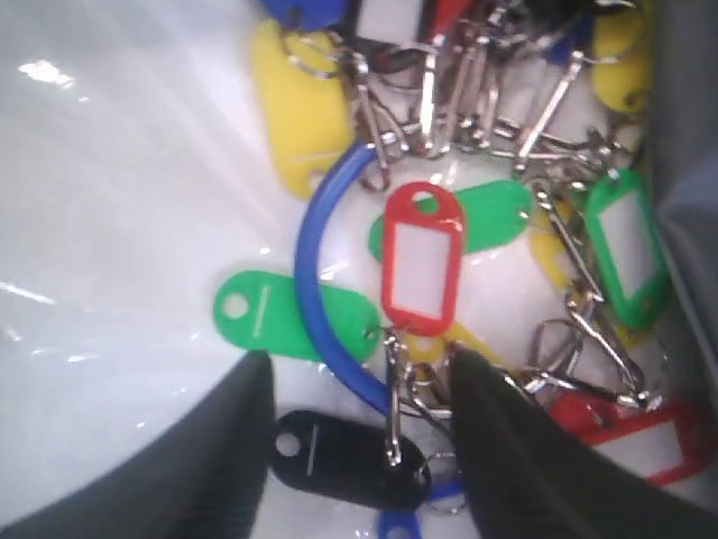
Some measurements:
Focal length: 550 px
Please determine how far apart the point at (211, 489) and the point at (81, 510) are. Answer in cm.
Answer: 1.6 cm.
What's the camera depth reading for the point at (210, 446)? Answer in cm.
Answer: 8.1 cm.
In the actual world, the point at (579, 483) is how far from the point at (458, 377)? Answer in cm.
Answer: 4.2 cm.
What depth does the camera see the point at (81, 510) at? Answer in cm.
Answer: 6.5 cm.
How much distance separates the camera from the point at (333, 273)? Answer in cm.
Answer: 15.1 cm.
